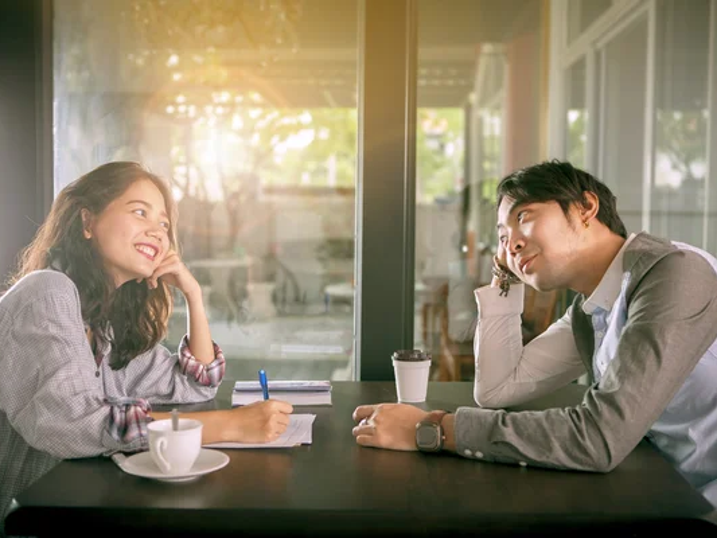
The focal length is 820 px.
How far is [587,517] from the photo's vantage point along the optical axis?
3.72ft

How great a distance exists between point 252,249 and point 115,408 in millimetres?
1720

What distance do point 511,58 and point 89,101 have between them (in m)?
1.70

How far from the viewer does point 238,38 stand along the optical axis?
2977mm

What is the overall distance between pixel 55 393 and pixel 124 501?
0.31m

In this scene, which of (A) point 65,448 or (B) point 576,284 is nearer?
(A) point 65,448

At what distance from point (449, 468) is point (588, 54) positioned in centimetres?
262

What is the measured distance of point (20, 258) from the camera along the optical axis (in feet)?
8.01

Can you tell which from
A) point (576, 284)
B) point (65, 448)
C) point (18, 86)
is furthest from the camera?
point (18, 86)

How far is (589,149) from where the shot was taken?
351 centimetres

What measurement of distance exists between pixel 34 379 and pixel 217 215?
1.63 m

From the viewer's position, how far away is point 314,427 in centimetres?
166

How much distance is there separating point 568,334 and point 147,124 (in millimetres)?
1718

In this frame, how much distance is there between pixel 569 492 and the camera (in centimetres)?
123

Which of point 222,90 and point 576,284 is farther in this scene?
point 222,90

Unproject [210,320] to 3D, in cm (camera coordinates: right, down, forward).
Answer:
(-56, 19, 308)

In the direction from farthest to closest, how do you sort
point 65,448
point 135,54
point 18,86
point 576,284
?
1. point 135,54
2. point 18,86
3. point 576,284
4. point 65,448

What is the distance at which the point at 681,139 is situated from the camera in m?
3.01

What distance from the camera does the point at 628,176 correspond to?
3.34 m

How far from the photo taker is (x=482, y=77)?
357 centimetres

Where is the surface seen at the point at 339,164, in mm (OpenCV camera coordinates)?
(-69, -384, 3029)

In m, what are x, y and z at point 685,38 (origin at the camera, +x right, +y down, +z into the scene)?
(1.15, -0.81, 2.89)

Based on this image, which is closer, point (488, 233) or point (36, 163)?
point (36, 163)
